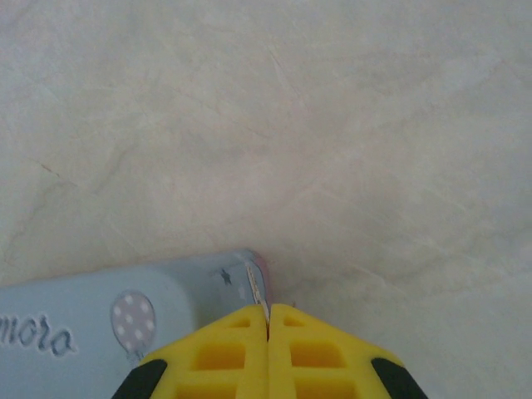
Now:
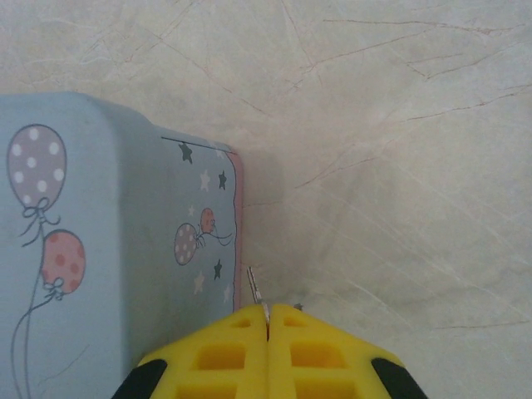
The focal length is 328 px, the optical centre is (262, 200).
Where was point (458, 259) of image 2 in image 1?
[437, 233]
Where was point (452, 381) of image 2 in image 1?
[450, 340]
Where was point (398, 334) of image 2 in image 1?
[398, 304]
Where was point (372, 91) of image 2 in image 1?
[348, 109]
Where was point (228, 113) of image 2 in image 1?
[236, 140]
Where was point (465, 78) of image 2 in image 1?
[417, 90]
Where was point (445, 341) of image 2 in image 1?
[439, 305]
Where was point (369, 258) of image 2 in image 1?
[364, 242]
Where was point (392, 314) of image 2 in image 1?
[391, 287]
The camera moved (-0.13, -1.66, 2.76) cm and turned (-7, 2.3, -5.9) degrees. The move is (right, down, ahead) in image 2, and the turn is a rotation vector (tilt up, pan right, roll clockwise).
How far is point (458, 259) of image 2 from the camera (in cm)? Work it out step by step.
Match in image 1: (437, 233)
Lens distortion: small
With the camera's turn undone = (437, 233) rotated by (7, -2.3, 5.9) degrees = (417, 209)
Shift in y = 209 - 259 = -50 px
Pixels from centre = 209 - 200 = 9 px
Depth = (focal length * move down - pixels from centre * move ahead) / shift = (328 * (-1.66) - 9 * 2.76) / (-50) = (-544.48 - 24.84) / (-50) = -569.32 / (-50) = 11.4 cm
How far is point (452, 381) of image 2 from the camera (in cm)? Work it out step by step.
Match in image 1: (450, 340)
Lens distortion: small
With the camera's turn undone = (450, 340) rotated by (7, -2.3, 5.9) degrees = (413, 309)
Shift in y = 309 - 381 = -72 px
Pixels from centre = 309 - 200 = 109 px
Depth = (focal length * move down - pixels from centre * move ahead) / shift = (328 * (-1.66) - 109 * 2.76) / (-72) = (-544.48 - 300.84) / (-72) = -845.32 / (-72) = 11.7 cm
